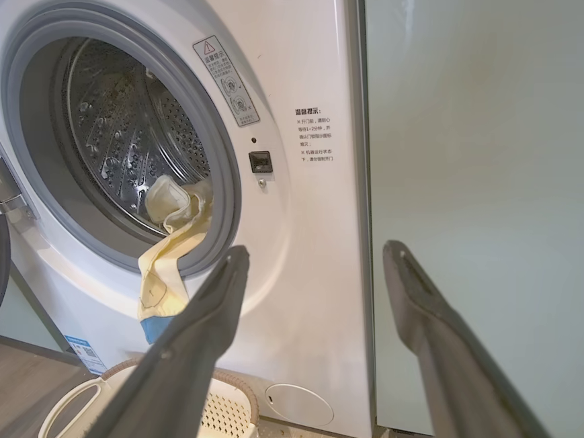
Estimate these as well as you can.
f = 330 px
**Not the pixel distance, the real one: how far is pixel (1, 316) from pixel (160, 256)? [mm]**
Approximately 518 mm.

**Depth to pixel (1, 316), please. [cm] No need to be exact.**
Approximately 73 cm.

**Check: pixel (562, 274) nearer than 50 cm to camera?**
Yes.

